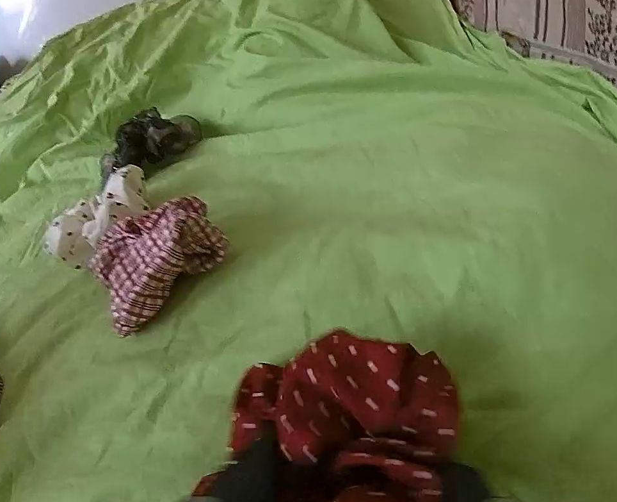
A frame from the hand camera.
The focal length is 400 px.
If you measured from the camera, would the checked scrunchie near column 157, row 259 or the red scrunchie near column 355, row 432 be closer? red scrunchie
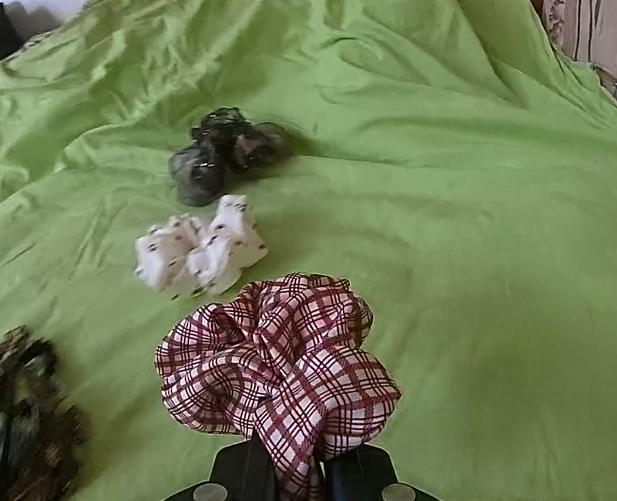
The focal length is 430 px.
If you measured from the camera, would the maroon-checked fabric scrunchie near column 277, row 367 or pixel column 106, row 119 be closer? maroon-checked fabric scrunchie near column 277, row 367
